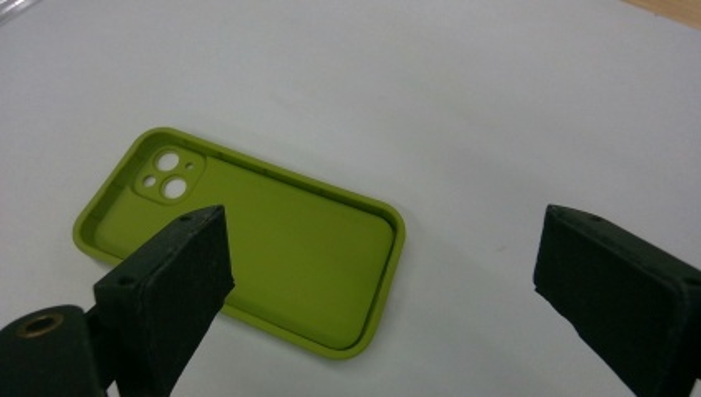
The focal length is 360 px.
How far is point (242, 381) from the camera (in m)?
0.158
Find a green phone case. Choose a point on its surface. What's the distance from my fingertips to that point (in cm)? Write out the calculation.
Where the fingertips would meet: pixel (378, 219), depth ≈ 11.2 cm
Green phone case: pixel (281, 240), depth ≈ 18.3 cm
Forward = object depth - fingertip depth = 18.3 - 11.2 = 7.1 cm
Right of the fingertips ≈ -4.3 cm
Down from the fingertips ≈ 1.5 cm
Total distance = √(forward² + right² + down²) = √(7.1² + (-4.3)² + 1.5²) = 8.4 cm
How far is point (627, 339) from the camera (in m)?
0.070
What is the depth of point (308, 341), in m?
0.159
